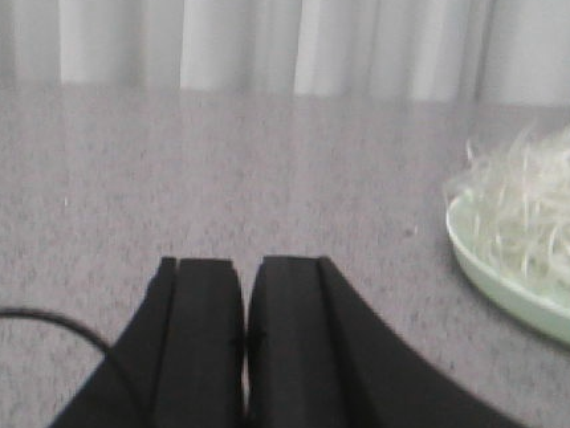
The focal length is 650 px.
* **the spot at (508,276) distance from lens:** 0.336 metres.
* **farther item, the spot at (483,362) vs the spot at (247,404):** The spot at (483,362).
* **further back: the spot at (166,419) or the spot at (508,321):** The spot at (508,321).
